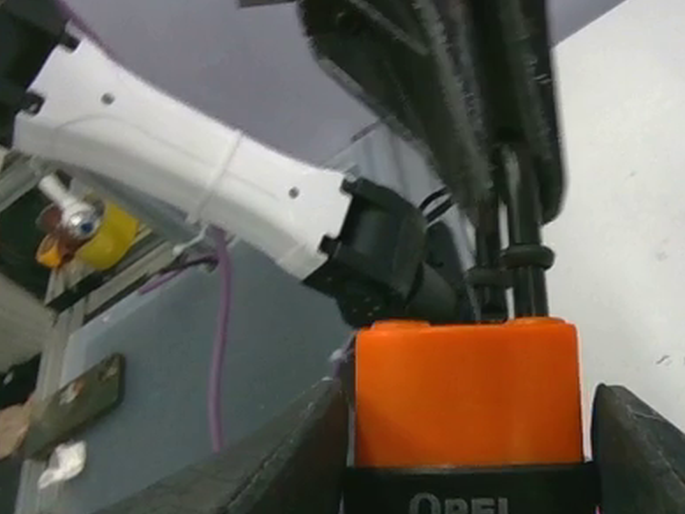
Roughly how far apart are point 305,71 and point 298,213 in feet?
1.013

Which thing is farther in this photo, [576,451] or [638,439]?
[576,451]

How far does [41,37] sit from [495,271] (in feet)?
1.329

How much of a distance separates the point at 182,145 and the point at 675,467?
0.441m

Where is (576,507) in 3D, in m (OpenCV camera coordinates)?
(0.041, 0.044, 0.127)

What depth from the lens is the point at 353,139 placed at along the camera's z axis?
0.849 meters

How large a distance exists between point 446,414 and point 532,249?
38 millimetres

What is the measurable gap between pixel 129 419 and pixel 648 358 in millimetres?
556

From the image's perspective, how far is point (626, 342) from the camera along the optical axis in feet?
1.668

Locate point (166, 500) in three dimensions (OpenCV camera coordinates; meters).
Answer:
(-0.020, 0.028, 0.090)

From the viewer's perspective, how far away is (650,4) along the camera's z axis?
0.670 m

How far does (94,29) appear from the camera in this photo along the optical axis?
2.417 feet

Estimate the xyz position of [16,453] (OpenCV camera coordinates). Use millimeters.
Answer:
(-973, 603, 2493)

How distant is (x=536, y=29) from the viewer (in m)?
0.153

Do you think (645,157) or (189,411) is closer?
(645,157)

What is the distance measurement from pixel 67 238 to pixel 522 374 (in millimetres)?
963

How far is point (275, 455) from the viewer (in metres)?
0.104

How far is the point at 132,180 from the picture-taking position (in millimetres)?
505

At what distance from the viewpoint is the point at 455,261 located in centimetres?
64.4

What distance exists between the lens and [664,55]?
62.7 centimetres

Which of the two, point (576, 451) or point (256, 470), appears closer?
point (256, 470)

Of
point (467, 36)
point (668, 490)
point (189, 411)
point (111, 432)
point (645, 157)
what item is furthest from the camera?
point (111, 432)

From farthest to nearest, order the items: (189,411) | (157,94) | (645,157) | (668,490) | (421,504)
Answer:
(189,411), (645,157), (157,94), (421,504), (668,490)
